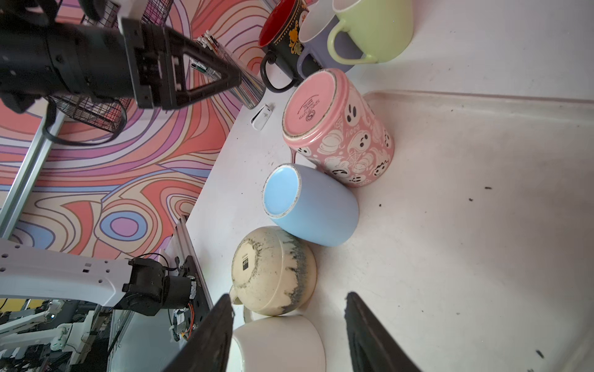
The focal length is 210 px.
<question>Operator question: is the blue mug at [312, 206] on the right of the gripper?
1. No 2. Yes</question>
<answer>2. Yes</answer>
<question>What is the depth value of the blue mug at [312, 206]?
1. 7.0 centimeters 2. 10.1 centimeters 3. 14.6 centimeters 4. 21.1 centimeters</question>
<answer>4. 21.1 centimeters</answer>
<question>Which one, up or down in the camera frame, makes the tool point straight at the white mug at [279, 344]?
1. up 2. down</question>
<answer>2. down</answer>
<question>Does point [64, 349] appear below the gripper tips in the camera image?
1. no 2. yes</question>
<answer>2. yes</answer>
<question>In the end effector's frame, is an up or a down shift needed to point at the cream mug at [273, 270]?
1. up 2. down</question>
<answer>2. down</answer>
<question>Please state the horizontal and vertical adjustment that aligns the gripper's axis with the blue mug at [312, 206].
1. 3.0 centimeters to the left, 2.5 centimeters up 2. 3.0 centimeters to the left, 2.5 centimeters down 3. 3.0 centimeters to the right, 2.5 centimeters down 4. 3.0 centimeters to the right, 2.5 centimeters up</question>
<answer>3. 3.0 centimeters to the right, 2.5 centimeters down</answer>
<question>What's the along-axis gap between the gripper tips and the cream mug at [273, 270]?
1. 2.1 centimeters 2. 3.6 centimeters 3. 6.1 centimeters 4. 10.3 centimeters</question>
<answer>4. 10.3 centimeters</answer>
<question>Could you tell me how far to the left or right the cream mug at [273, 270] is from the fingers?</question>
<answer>1.0 centimeters to the left.</answer>
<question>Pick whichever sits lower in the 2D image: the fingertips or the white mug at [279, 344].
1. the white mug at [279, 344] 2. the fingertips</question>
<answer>1. the white mug at [279, 344]</answer>
